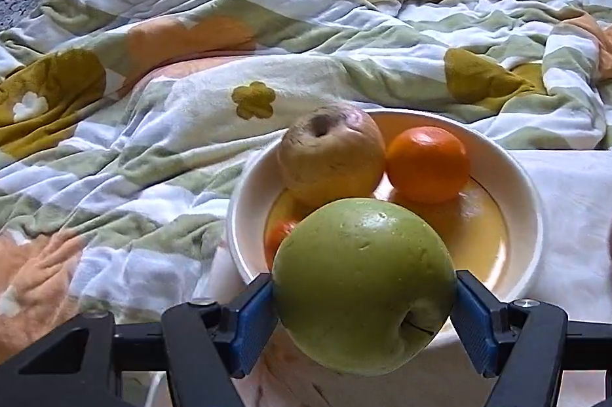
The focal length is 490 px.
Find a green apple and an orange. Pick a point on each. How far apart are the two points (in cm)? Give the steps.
Green apple: at (363, 274), depth ≈ 11.8 cm
Orange: at (428, 165), depth ≈ 30.9 cm
Offset across the image ≈ 5.0 cm
Depth offset = 30.9 - 11.8 = 19.1 cm
Distance = √(offset across the image² + depth offset²) = √(5.0² + 19.1²) = 19.7 cm
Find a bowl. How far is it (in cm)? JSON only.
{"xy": [494, 167], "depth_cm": 33.2}
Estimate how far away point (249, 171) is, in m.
0.315
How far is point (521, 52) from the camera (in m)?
0.843
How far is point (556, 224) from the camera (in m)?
0.325
